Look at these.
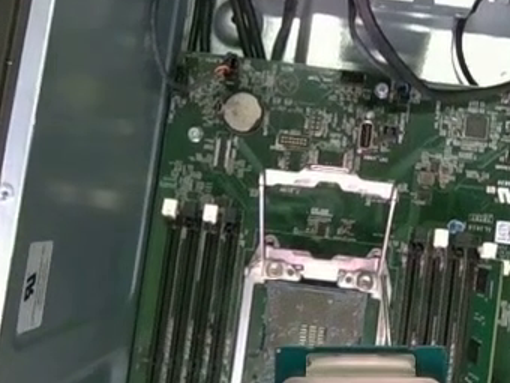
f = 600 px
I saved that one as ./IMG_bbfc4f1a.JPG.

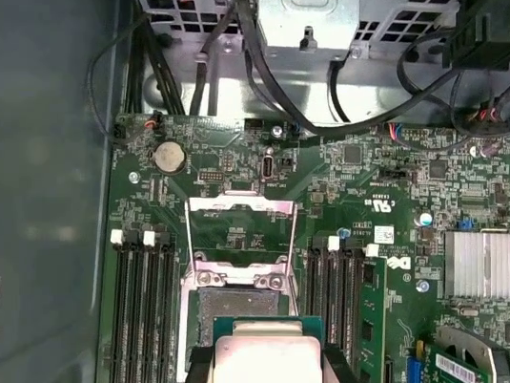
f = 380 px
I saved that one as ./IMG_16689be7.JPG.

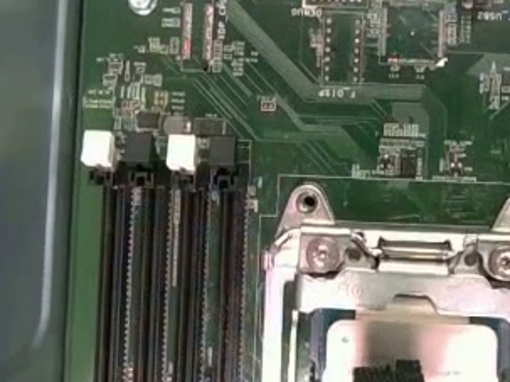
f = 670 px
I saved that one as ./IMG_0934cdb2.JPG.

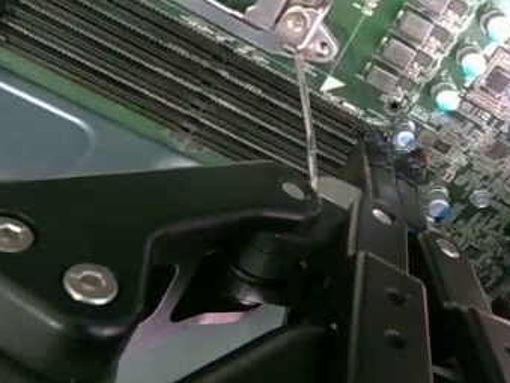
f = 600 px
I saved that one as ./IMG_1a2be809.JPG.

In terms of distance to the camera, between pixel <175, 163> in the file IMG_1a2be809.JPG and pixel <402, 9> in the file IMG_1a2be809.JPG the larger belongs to pixel <175, 163> in the file IMG_1a2be809.JPG.
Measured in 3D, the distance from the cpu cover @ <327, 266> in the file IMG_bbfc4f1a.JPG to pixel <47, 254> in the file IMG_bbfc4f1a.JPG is fourteen centimetres.
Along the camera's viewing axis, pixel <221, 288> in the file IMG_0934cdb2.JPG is eighteen centimetres out.
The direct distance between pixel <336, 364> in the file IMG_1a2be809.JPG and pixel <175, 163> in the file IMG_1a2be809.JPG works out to sixteen centimetres.
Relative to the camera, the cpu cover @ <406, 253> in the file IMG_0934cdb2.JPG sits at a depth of seventeen centimetres.
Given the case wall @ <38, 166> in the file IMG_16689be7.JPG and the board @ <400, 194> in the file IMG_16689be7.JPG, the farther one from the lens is the board.
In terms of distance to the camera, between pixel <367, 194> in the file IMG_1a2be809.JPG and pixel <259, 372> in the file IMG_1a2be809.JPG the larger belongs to pixel <367, 194> in the file IMG_1a2be809.JPG.
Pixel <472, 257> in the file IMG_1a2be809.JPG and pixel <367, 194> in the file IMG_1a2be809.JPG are thirteen centimetres apart.
